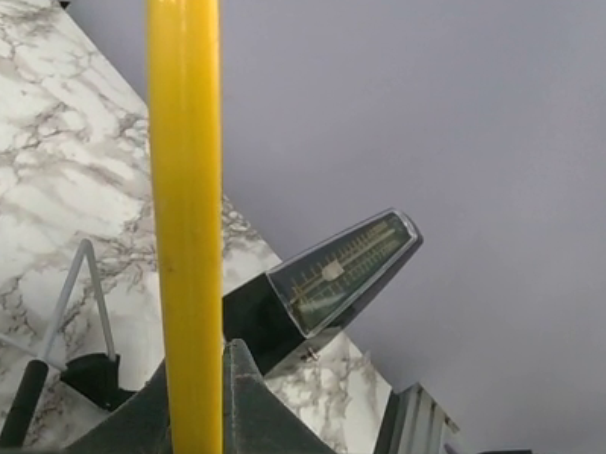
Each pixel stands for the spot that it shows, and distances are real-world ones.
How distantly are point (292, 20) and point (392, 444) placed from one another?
1.789 feet

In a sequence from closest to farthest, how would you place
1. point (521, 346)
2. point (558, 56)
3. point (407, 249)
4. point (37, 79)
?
point (407, 249) → point (37, 79) → point (558, 56) → point (521, 346)

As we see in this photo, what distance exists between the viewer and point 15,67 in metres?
0.621

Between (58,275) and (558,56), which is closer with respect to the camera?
(58,275)

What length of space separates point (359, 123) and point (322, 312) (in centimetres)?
32.0

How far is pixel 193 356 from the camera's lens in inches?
2.61

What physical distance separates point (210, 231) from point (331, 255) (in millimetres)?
513

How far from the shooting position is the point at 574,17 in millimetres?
711

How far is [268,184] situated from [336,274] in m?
0.307

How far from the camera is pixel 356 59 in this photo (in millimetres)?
781

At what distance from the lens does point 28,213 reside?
485 mm

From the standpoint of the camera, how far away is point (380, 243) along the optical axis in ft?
1.843

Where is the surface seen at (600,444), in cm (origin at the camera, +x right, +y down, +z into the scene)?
(39.3, 28.9, 80.4)

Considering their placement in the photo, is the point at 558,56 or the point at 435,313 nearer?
the point at 558,56

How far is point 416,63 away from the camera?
0.764 m

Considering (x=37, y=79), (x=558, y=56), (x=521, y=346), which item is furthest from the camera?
(x=521, y=346)

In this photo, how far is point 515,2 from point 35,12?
0.576 metres

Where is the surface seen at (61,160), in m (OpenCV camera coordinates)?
(-0.239, -0.066, 0.574)

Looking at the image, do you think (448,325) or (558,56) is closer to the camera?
(558,56)

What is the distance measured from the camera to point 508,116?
0.750 m

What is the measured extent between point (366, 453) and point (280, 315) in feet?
0.678

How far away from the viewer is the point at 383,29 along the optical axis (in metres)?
0.766

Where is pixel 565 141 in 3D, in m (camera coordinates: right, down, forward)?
(0.305, -0.097, 0.739)
